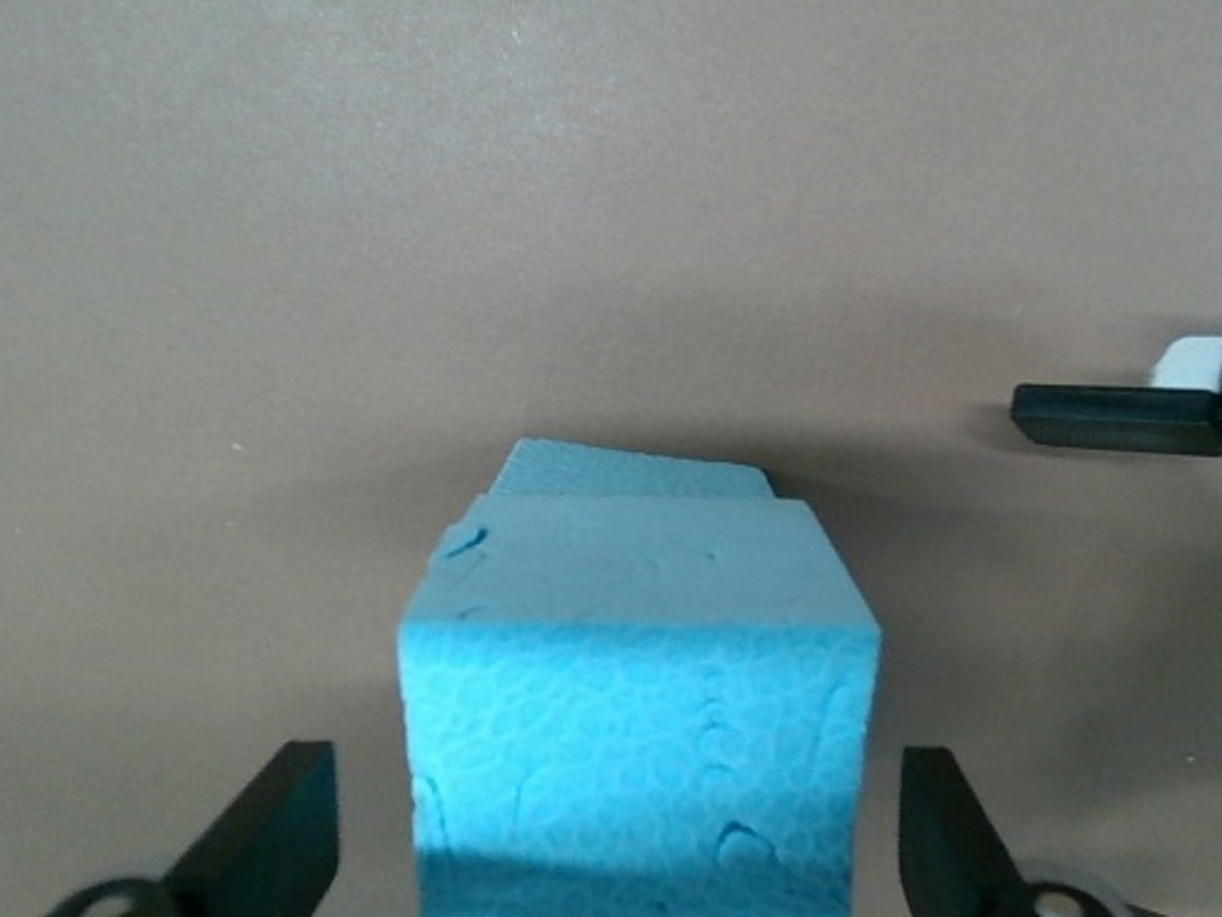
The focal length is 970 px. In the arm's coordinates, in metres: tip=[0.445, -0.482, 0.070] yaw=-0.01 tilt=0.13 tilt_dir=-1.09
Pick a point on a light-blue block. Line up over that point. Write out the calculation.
Light-blue block: at (638, 660)
Where the gripper would land: (621, 769)
Error right in the image ≈ 0.004 m
Error up in the image ≈ 0.037 m
Image right, in the arm's axes = (cos(yaw), sin(yaw)) = (cos(-0.01), sin(-0.01)) = (1.000, -0.010)
Image up, in the arm's axes = (-sin(yaw), cos(yaw)) = (0.010, 1.000)
Move = error right × image right + error up × image up = 0.004 × (1.000, -0.010) + 0.037 × (0.010, 1.000) = (0.004, 0.037) m
New position = tip + move = (0.445, -0.482) + (0.004, 0.037) = (0.449, -0.445) m
Length of the move = √(0.004² + 0.037²) = 0.037 m
Lined up to begin with (within 0.02 m)? 0.037 ≥ 0.02, so no
